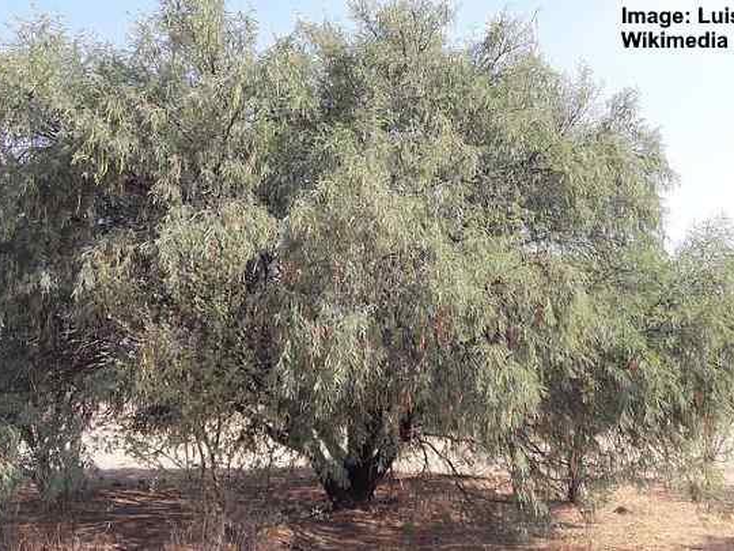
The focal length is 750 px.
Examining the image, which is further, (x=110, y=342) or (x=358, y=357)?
(x=110, y=342)

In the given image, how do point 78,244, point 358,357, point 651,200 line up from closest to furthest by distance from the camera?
1. point 358,357
2. point 78,244
3. point 651,200

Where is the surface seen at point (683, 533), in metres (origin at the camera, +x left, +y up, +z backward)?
(-4.85, -3.97, -11.54)

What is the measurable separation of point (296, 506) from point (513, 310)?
19.9 ft

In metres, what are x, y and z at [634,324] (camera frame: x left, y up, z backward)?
(-3.05, -0.56, -8.59)

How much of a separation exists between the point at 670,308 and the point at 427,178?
10.8ft

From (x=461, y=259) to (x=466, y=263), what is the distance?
67 millimetres

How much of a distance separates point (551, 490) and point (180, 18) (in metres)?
7.33

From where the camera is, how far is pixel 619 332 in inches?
323

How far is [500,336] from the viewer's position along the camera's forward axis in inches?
302

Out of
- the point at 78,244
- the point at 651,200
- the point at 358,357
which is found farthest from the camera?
the point at 651,200

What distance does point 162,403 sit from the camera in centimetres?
816

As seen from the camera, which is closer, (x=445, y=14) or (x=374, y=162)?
(x=374, y=162)

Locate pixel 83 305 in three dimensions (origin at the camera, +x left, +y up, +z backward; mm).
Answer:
(3163, -334, -8377)

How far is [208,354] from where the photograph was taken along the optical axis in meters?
7.97

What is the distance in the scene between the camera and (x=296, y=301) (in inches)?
292

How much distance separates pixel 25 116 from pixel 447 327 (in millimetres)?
5227

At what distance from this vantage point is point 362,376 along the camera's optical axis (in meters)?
7.32

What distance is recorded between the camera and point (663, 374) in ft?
27.5

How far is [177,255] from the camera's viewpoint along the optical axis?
24.9 feet

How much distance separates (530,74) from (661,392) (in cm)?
424

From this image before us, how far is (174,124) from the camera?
8.32m
